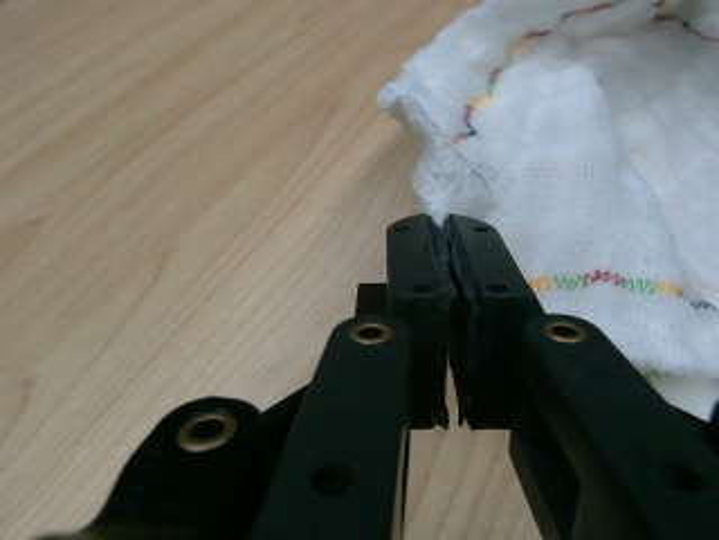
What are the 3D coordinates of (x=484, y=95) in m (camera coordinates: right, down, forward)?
(0.052, -0.072, 0.197)

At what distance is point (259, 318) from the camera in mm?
189

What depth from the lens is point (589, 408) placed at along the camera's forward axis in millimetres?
58

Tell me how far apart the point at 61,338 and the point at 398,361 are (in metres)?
0.17

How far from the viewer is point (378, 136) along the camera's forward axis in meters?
0.23

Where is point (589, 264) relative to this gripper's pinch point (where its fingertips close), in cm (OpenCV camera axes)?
(5.5, -0.4, 4.2)

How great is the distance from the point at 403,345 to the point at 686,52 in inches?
9.90

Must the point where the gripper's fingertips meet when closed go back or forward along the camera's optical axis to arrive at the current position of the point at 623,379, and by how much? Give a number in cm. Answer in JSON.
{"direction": "back", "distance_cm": 4.8}

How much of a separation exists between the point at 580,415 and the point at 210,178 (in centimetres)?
20.5

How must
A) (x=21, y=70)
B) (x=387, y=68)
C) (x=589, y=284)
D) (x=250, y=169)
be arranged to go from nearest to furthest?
(x=589, y=284)
(x=250, y=169)
(x=387, y=68)
(x=21, y=70)

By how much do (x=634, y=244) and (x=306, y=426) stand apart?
14.0 cm

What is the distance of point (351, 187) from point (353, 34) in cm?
11.4

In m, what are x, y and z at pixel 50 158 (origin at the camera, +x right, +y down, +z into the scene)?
(-0.148, -0.054, 0.248)

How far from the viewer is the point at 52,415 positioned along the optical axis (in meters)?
0.18

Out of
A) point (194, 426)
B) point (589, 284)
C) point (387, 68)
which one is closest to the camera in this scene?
point (194, 426)

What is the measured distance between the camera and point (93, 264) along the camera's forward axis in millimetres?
211

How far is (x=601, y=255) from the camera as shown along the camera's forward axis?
0.501ft

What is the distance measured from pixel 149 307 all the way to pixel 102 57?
175 mm

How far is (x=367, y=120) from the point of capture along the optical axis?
0.782ft

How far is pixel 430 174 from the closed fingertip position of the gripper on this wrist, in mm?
62

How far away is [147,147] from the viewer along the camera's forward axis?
24.5 cm

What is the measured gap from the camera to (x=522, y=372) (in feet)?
0.25

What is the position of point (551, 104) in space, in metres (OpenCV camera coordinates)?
(0.077, -0.066, 0.189)

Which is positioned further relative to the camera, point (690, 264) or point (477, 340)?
point (690, 264)

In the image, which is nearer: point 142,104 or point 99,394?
point 99,394

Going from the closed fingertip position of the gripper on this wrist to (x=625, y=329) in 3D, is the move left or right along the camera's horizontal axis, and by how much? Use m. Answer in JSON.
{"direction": "right", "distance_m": 0.065}

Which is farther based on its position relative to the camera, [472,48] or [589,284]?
[472,48]
